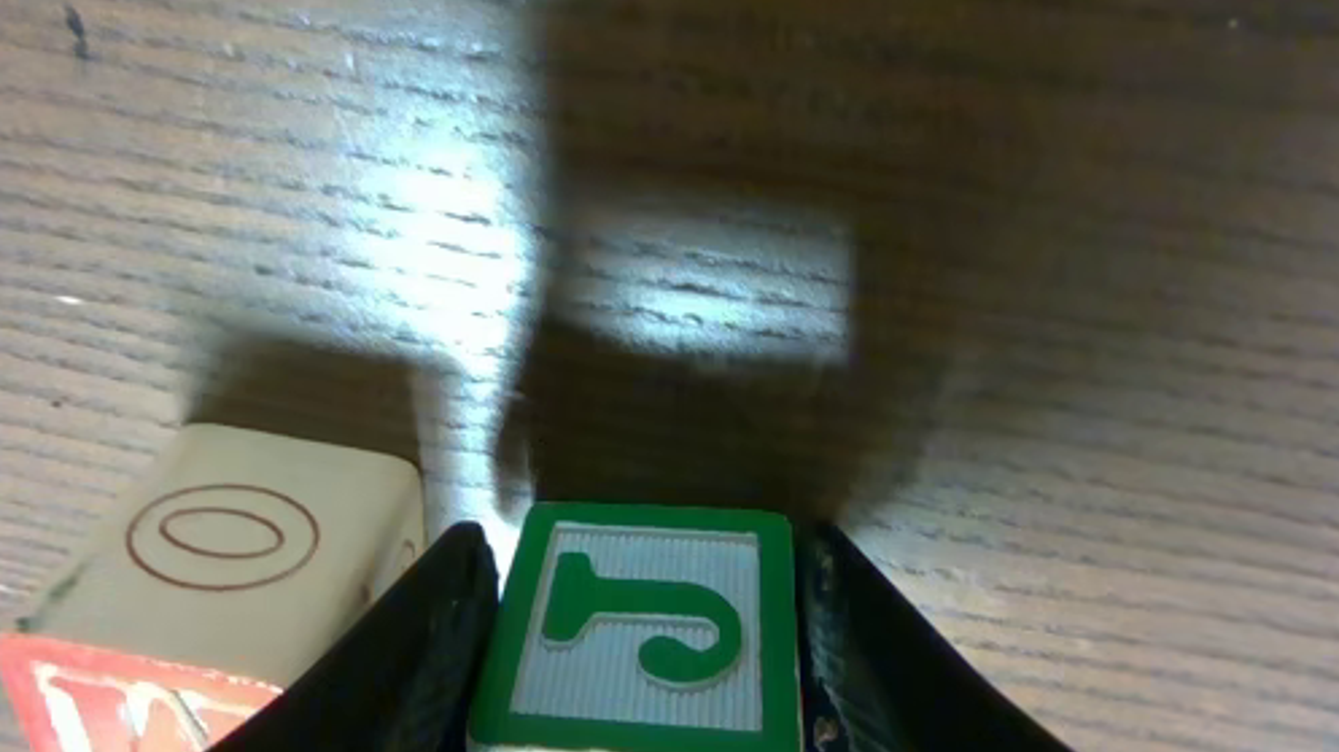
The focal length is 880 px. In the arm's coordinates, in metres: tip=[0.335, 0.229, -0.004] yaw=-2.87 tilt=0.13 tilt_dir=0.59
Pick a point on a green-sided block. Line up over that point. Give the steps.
Green-sided block: at (642, 645)
Spot straight below the gripper: (632, 542)
Error right in the image ≈ 0.003 m
Error up in the image ≈ 0.007 m (measured parallel to the ground, though from here the point appears below the landing spot)
Image right, in the arm's axes = (cos(yaw), sin(yaw)) = (cos(-2.87), sin(-2.87)) = (-0.963, -0.268)
Image up, in the arm's axes = (-sin(yaw), cos(yaw)) = (0.268, -0.963)
Move = error right · image right + error up · image up = 0.003 · (-0.963, -0.268) + 0.007 · (0.268, -0.963) = (-0.001, -0.008) m
New position = tip + move = (0.335, 0.229) + (-0.001, -0.008) = (0.334, 0.221) m
Length of the move = √((-0.001)² + (-0.008)²) = 0.008 m
Lined up already (within 0.02 m)? 0.008 < 0.02, so yes
